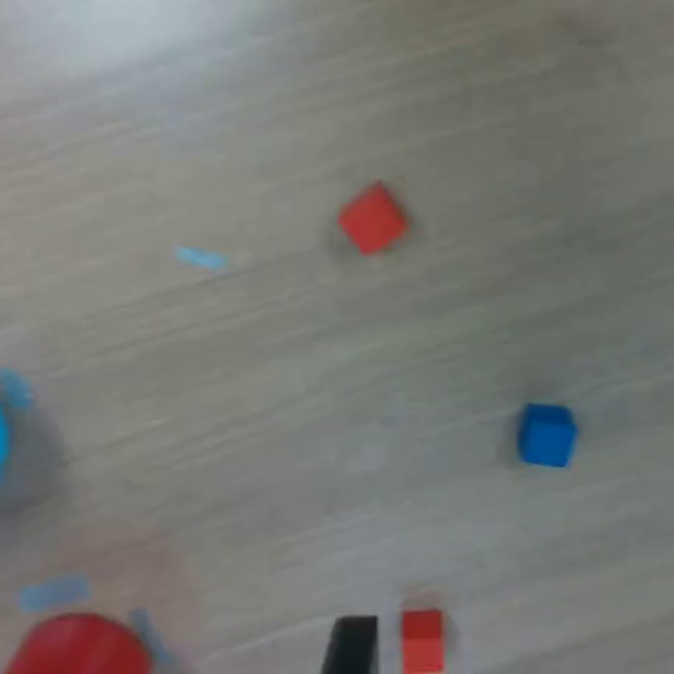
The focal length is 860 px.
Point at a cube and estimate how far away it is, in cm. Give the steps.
Position in the image: (548, 435)
Edge pixels: (542, 465), (552, 406)
Apparent size = sqrt((552 - 542)^2 + (465 - 406)^2) = 60 px
True size ≈ 3.5 cm
Distance from the camera = focal length * true size / apparent size = 860 * 3.5 / 60 = 50.2 cm
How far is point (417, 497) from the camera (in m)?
0.51
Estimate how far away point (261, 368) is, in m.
0.47
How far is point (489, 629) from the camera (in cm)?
54.3
